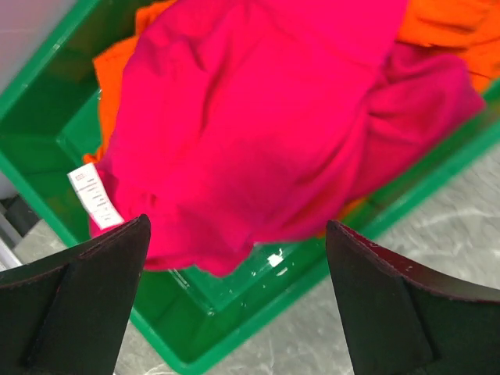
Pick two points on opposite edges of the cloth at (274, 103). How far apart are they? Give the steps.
Physical span ≈ 19.3 cm
Endpoints: (107, 191), (393, 41)
Span in pixels = sqrt((393 - 107)^2 + (191 - 41)^2) = 323 px
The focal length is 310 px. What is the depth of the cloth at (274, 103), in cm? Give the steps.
Distance from the camera = focal length * physical span / span in pixels = 310 * 19.3 / 323 = 18.5 cm
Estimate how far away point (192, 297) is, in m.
0.27
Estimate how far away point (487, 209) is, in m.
0.23
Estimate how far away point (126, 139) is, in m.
0.19
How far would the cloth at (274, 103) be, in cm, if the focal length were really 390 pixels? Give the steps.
Distance from the camera = focal length * physical span / span in pixels = 390 * 19.3 / 323 = 23.3 cm
